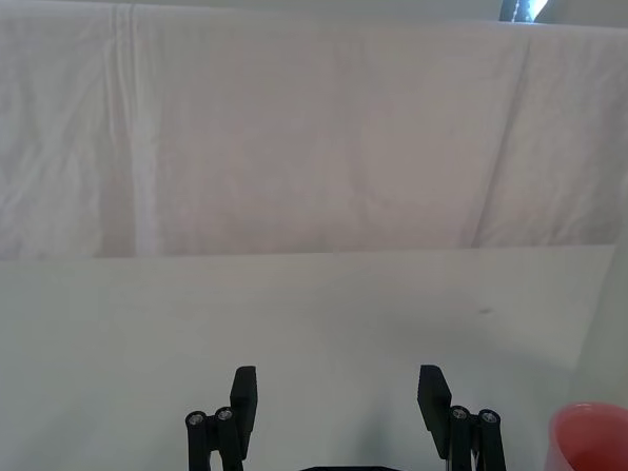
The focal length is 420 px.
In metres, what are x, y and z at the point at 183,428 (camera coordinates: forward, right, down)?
(0.313, -0.098, 0.146)

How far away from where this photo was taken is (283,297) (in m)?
0.483

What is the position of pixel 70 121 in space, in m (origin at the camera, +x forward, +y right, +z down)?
(0.512, -0.301, -0.140)

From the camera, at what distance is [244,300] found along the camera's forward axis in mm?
473

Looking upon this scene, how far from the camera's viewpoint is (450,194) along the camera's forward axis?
2.066 ft

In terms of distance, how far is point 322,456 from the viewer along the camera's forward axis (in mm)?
298

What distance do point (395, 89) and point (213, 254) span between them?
1.136ft

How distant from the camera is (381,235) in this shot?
64.8cm

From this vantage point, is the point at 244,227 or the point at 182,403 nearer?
the point at 182,403

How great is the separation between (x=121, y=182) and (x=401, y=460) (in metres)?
0.475

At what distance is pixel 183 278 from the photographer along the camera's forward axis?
0.514 metres

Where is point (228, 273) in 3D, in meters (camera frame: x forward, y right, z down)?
(0.529, -0.108, 0.048)

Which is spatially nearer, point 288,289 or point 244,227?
point 288,289

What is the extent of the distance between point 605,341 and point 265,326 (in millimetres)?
291

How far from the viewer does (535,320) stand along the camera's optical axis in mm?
458

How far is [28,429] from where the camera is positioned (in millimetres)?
309

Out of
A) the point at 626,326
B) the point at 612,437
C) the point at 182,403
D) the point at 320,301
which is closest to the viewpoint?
the point at 612,437

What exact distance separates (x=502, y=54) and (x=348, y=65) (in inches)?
8.12

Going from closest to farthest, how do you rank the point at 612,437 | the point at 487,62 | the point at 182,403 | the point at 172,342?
the point at 612,437, the point at 182,403, the point at 172,342, the point at 487,62

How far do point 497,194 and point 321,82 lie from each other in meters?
0.324

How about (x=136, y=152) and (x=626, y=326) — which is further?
(x=136, y=152)

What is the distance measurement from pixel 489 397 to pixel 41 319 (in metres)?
0.440

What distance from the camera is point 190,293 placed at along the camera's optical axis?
1.588 ft
